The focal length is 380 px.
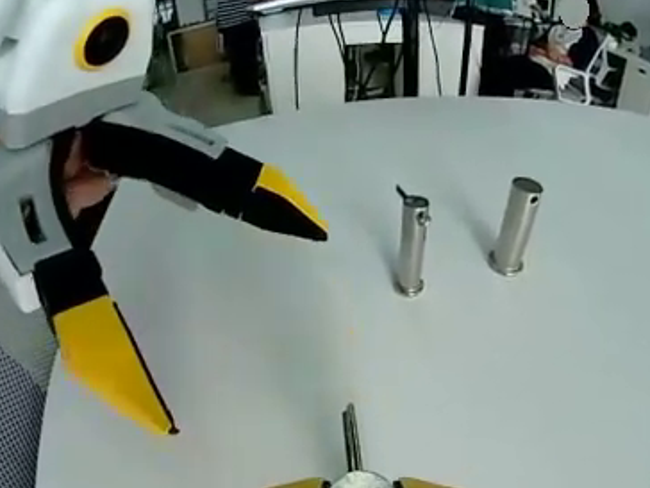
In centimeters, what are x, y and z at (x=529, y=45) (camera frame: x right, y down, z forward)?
(121.0, -129.6, 186.3)

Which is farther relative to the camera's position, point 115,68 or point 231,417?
point 231,417

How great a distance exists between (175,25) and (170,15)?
7.06 inches

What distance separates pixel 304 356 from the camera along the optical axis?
0.194 metres

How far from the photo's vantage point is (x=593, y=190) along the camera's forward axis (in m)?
0.317

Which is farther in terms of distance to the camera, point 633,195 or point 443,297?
point 633,195

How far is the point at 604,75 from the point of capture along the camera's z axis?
8.051ft

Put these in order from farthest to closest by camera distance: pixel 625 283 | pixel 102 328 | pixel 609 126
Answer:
pixel 609 126, pixel 625 283, pixel 102 328

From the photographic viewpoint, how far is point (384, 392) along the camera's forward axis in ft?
0.566

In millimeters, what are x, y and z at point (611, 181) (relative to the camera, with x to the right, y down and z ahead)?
(317, -88, 334)

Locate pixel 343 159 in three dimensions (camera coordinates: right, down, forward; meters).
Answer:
(0.018, -0.084, 0.370)

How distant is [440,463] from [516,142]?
0.385 meters

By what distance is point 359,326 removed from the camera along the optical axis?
20.7 cm

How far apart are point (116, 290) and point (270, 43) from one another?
6.154ft

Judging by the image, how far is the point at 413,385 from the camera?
174 mm

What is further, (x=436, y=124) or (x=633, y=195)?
(x=436, y=124)

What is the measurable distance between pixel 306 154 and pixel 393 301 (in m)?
0.220

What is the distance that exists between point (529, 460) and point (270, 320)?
0.160m

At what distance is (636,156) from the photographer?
40.0cm

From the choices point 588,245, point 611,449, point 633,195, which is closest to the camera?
point 611,449

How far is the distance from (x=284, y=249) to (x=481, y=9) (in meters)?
1.697

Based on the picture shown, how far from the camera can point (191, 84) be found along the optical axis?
4.083 m

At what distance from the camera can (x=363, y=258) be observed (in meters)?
0.252
